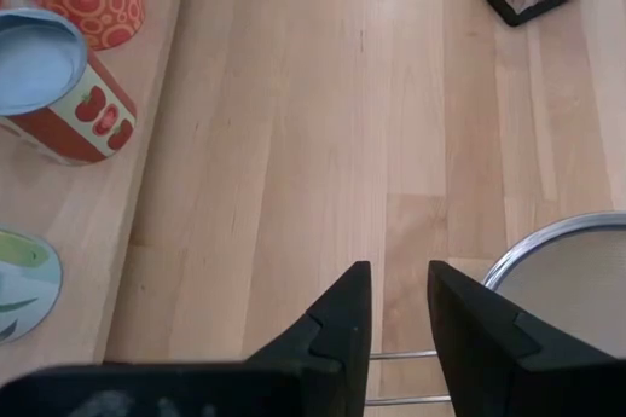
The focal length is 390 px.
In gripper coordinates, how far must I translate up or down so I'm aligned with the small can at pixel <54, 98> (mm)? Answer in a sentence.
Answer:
The up/down offset of the small can at pixel <54, 98> from the tool axis, in the gripper frame, is 44 mm up.
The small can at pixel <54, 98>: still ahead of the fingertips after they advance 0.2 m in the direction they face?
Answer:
no
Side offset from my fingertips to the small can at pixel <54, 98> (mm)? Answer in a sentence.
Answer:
The lateral offset of the small can at pixel <54, 98> from the gripper fingertips is 164 mm to the left.
